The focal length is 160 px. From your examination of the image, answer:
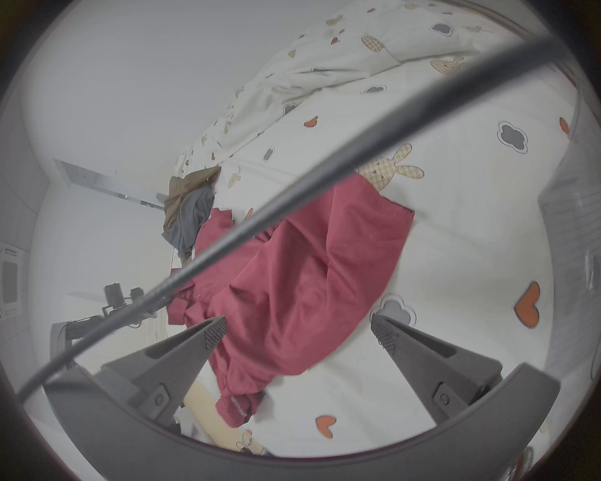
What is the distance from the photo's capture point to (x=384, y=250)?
142 mm

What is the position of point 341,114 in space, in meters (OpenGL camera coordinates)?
(0.075, 0.233, -0.248)

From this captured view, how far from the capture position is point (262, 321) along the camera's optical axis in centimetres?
20.4

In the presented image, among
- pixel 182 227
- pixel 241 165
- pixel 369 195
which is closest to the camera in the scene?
pixel 369 195

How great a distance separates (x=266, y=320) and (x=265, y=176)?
0.306 m

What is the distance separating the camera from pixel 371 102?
0.690 ft

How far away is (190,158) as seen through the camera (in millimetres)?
909

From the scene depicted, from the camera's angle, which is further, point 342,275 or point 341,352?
point 341,352

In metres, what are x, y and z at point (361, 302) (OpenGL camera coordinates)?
(0.056, -0.056, -0.136)

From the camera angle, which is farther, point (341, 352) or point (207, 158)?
point (207, 158)

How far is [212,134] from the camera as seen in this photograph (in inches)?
27.56

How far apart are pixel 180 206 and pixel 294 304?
23.59 inches

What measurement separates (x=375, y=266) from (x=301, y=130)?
1.065 feet

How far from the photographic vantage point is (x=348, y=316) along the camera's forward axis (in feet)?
0.459

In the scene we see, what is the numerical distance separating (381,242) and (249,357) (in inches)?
8.55

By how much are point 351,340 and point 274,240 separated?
150mm

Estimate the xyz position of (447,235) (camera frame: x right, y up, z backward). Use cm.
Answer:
(14.5, 0.5, -12.6)

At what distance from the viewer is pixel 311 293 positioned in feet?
0.619

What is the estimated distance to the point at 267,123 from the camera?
421 millimetres

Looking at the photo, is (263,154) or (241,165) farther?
(241,165)

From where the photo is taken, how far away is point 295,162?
0.300 meters

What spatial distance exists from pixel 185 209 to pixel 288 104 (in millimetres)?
511

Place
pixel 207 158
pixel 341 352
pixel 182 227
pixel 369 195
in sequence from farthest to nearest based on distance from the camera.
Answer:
1. pixel 207 158
2. pixel 182 227
3. pixel 341 352
4. pixel 369 195
